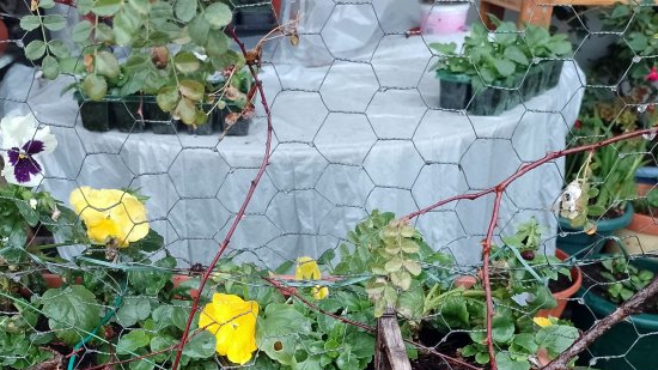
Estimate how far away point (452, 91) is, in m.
1.575
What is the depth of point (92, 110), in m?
1.554
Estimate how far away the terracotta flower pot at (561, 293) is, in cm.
158.2
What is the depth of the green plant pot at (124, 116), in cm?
154.2
